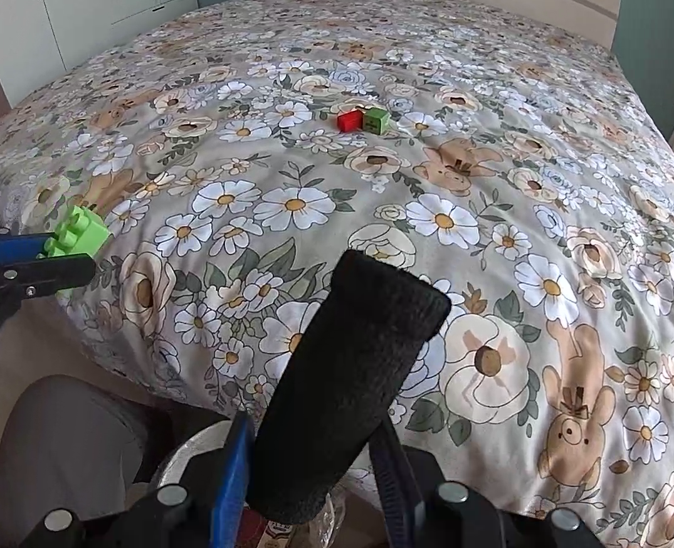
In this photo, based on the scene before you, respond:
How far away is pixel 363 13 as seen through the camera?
1.211 meters

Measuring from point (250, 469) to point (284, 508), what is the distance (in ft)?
0.054

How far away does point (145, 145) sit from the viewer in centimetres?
51.5

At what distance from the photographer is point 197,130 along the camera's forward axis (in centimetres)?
55.2

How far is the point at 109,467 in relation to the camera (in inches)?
15.06

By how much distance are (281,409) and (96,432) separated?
17.67 inches

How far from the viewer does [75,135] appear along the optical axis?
0.575 m

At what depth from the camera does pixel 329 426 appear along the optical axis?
0.317 ft

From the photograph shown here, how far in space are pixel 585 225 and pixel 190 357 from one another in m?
0.506

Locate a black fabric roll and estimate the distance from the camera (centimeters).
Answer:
[346, 383], 9.6 centimeters

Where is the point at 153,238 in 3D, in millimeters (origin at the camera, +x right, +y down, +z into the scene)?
(-195, -43, 380)

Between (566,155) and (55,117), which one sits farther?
(55,117)

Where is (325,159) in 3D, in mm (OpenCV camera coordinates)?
(-13, -149, 486)

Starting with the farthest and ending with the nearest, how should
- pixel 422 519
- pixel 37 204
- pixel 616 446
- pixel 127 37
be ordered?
pixel 127 37 > pixel 37 204 > pixel 616 446 > pixel 422 519

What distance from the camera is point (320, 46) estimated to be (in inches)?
33.38

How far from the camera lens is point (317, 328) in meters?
0.102

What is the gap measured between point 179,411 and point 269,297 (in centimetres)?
59.6

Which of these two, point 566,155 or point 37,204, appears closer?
point 37,204
